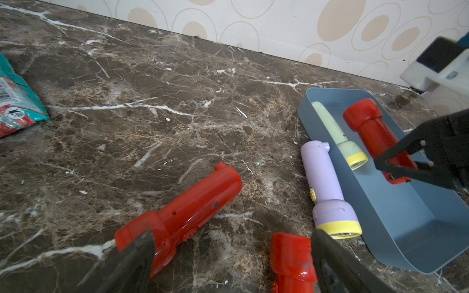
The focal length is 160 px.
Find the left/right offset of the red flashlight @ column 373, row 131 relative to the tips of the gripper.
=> 20.9 cm right.
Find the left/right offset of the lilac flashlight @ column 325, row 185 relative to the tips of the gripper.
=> 11.7 cm right.
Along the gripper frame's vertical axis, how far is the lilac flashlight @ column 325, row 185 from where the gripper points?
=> 4.8 cm down.
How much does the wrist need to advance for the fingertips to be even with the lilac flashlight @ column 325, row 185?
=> 10.2 cm.
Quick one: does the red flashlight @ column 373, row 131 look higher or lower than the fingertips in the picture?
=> Higher.
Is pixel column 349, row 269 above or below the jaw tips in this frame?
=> Below.
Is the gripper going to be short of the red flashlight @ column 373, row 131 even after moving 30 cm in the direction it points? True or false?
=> False.
